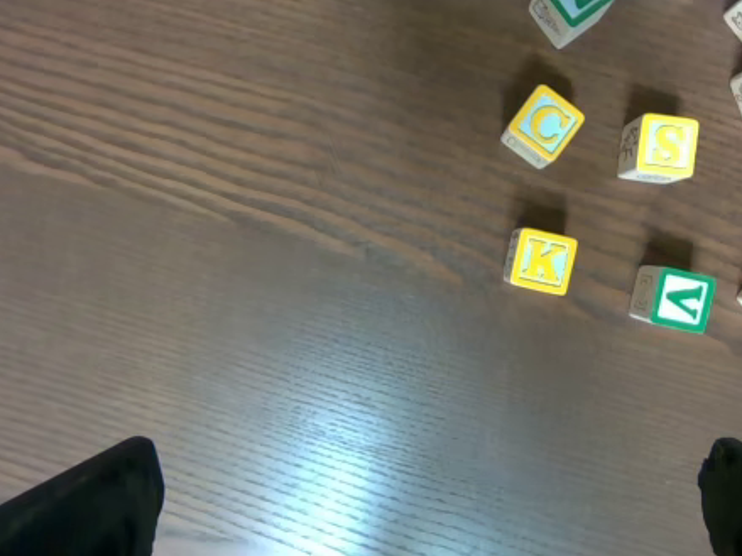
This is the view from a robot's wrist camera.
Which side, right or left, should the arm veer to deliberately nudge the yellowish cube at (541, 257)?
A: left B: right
B
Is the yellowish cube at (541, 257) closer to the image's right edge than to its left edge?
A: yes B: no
A
